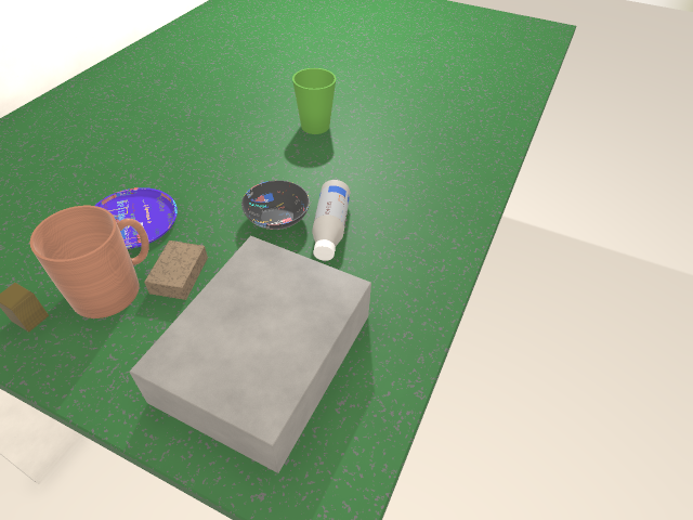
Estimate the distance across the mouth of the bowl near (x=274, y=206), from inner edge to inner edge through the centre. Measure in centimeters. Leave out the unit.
10
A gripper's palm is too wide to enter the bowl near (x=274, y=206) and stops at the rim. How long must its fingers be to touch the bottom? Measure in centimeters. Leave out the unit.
3
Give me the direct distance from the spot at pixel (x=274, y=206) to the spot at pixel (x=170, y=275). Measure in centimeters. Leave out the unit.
21
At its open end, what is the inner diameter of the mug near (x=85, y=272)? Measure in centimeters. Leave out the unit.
9
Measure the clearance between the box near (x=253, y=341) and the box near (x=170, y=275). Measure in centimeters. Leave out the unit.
6
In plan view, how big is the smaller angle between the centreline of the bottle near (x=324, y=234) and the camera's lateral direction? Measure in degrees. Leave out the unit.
84
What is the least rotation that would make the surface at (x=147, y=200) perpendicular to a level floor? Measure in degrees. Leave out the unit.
88
